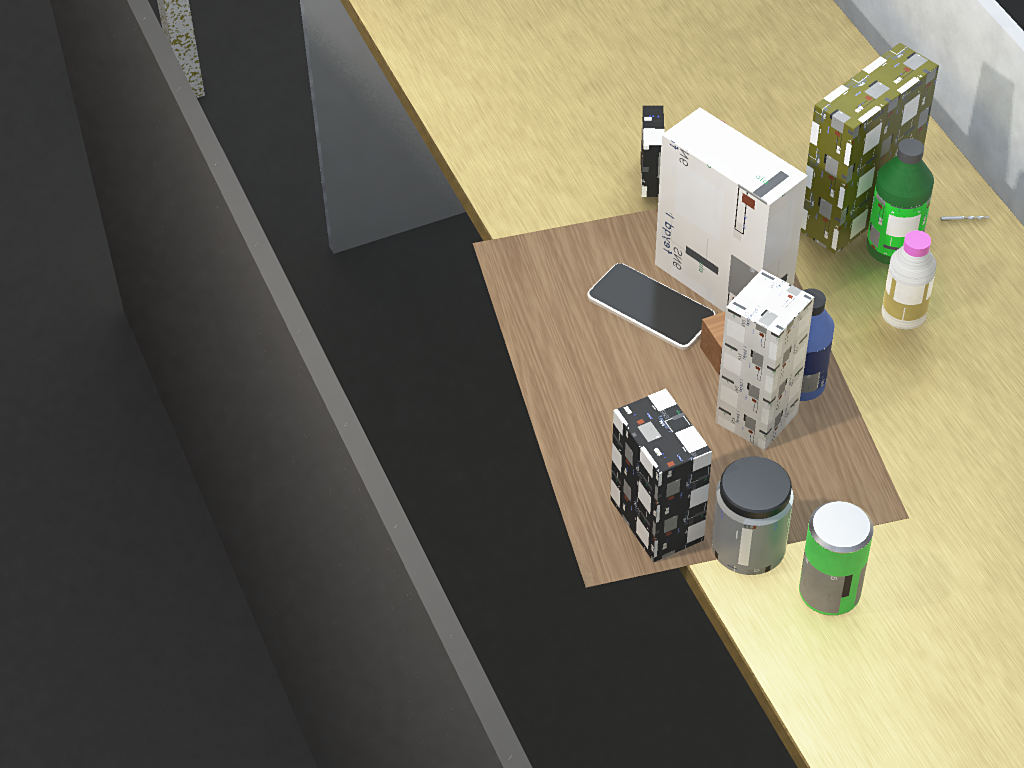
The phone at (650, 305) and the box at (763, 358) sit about 0.27 m from each other.
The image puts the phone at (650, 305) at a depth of 2.46 m.
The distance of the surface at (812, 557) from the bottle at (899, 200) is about 0.52 m.
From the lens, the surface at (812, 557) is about 2.12 m away.
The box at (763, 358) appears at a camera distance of 2.22 m.
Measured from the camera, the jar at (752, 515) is 2.13 m away.
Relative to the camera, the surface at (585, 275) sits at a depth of 2.51 m.
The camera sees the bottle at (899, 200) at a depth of 2.43 m.
